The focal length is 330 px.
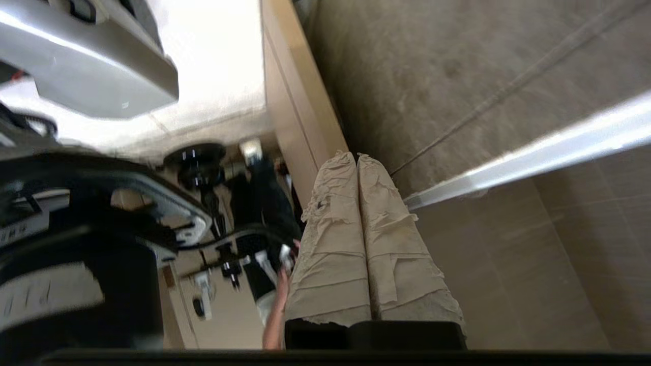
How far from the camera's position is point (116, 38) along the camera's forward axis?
53.0 centimetres

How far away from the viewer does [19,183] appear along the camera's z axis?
0.572 ft

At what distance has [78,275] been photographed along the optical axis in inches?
7.43

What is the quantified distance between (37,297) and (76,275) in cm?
1.9

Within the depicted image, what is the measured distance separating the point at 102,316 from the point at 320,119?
549mm

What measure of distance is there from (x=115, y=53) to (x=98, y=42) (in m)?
0.031

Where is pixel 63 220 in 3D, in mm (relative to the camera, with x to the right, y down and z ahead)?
(-154, 21, 191)

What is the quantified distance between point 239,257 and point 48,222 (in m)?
1.469

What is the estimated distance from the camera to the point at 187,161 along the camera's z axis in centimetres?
157.1

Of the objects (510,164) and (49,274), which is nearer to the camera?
(49,274)

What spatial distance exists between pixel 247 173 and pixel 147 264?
5.386 feet

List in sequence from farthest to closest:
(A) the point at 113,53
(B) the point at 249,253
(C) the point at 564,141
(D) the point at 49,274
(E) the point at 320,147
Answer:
(B) the point at 249,253
(E) the point at 320,147
(A) the point at 113,53
(C) the point at 564,141
(D) the point at 49,274

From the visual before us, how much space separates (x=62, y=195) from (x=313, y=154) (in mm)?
641

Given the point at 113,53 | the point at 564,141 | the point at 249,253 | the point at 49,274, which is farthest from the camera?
the point at 249,253

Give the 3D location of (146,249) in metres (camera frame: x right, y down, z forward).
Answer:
(-0.125, 0.046, 0.227)

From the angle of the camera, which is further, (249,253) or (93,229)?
(249,253)

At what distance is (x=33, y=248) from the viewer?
0.186m

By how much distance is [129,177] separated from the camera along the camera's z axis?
0.660 feet

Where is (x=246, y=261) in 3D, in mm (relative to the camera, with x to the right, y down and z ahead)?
(-392, 378, 1614)

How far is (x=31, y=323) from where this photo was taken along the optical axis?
0.175 m

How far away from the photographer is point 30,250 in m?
0.185

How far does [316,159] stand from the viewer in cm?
78.6
